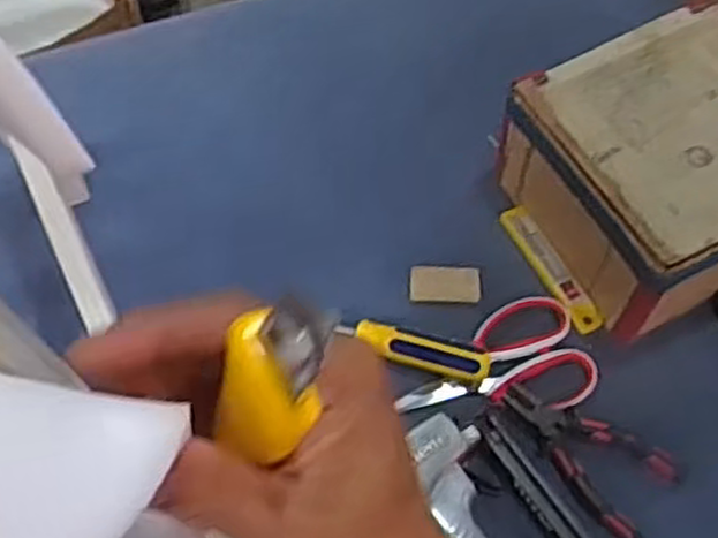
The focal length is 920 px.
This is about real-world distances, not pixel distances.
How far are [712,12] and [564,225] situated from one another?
237 mm

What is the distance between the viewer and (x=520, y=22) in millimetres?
1041

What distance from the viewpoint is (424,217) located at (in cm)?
84.0

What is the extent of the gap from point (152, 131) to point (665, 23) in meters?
0.486

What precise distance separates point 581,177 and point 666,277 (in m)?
0.105

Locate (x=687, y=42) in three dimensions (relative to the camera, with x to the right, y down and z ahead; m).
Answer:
(0.289, -0.200, 0.799)

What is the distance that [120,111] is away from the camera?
89.6 centimetres

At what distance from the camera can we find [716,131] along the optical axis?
75.4cm

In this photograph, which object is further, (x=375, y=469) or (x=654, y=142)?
(x=654, y=142)

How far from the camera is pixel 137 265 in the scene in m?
0.818

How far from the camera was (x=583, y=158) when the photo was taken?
2.375 ft

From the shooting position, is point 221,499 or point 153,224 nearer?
point 221,499

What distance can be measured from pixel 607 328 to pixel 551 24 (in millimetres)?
403

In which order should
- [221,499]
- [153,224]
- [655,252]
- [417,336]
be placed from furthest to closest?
[153,224]
[417,336]
[655,252]
[221,499]

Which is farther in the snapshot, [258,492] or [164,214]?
[164,214]

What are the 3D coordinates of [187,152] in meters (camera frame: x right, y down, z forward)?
(-0.161, -0.109, 0.866)

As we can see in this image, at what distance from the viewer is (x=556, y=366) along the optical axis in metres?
0.783

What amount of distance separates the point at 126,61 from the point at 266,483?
761mm

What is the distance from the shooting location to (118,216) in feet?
2.763

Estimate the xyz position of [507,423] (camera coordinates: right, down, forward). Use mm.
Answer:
(120, 124, 733)

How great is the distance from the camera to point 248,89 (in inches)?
36.59

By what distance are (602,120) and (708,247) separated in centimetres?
14.2

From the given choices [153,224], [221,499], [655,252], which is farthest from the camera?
[153,224]
